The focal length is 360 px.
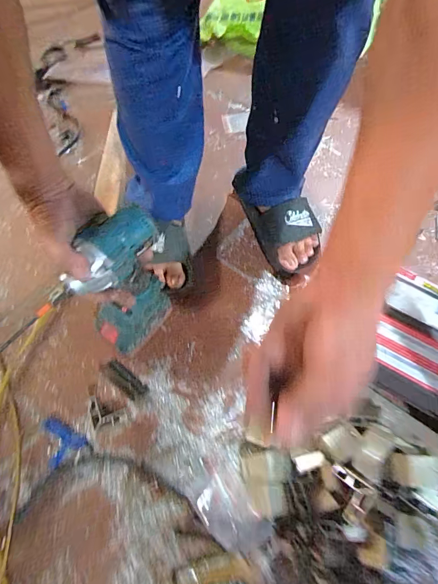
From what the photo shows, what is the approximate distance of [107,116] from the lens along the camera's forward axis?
106.5 centimetres

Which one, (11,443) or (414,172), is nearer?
(414,172)

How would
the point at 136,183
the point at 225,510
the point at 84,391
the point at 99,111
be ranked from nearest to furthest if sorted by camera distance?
1. the point at 225,510
2. the point at 84,391
3. the point at 136,183
4. the point at 99,111

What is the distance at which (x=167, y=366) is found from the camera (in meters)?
0.589

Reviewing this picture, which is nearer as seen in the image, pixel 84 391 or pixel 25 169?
pixel 25 169

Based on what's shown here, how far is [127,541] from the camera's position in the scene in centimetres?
47.5

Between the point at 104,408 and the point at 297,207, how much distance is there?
476 mm

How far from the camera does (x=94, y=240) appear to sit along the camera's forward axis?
1.326 feet

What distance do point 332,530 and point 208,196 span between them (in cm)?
61.9

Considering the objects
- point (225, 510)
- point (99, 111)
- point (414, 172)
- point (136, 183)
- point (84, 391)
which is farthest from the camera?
point (99, 111)

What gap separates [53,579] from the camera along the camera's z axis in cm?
45.4

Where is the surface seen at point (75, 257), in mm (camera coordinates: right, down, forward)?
(-155, -38, 390)

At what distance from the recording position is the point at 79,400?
22.12 inches

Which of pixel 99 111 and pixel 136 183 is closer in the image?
pixel 136 183

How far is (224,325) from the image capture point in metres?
0.627

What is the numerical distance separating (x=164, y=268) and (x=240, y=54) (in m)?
0.717

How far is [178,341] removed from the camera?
611mm

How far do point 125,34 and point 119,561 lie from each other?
65.3 cm

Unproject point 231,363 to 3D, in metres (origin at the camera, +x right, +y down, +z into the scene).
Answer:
(0.021, 0.117, 0.591)

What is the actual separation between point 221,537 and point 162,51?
62.6 cm

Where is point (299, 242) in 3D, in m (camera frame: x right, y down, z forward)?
(0.151, -0.094, 0.678)

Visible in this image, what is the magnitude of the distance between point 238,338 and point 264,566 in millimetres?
311

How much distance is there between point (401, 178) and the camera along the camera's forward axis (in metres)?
0.230
